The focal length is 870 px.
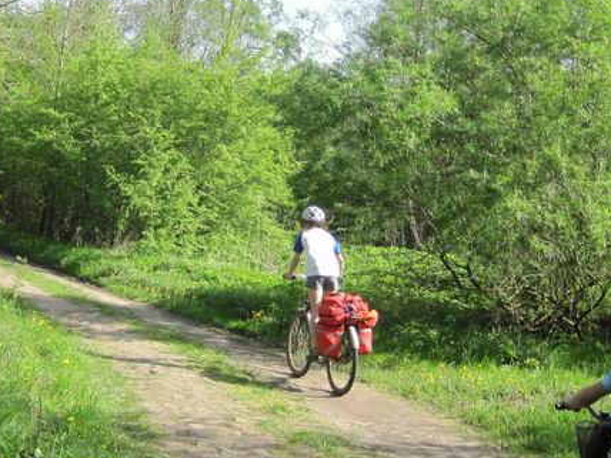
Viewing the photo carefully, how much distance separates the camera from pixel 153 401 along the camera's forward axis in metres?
8.72

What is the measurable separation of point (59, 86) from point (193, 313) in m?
15.9

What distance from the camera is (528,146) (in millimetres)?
12052

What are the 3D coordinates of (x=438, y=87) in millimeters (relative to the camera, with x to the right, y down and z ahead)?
(1955, -2074, 12820)

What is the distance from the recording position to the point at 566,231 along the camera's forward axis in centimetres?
1152

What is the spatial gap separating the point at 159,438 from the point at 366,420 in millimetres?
2312

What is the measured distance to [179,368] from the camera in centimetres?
1071

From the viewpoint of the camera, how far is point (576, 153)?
11.7 m

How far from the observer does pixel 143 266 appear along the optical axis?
22332 millimetres

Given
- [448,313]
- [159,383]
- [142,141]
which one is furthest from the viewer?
[142,141]

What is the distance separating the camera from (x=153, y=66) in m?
27.2

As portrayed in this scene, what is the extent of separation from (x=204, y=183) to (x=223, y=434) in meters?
18.7

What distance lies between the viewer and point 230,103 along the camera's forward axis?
26.1 metres

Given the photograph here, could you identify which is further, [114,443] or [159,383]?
[159,383]

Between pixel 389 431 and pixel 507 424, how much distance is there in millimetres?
1138

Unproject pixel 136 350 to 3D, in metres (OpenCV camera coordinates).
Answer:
(-2.32, 1.66, 11.93)

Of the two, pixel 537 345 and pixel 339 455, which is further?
pixel 537 345

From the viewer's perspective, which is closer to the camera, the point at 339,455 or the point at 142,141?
the point at 339,455

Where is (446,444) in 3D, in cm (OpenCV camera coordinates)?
(126, 193, 790)

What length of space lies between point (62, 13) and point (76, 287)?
1604cm

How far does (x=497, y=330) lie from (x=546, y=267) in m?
1.25

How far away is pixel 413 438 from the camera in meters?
8.04

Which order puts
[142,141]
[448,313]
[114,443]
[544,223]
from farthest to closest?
1. [142,141]
2. [448,313]
3. [544,223]
4. [114,443]
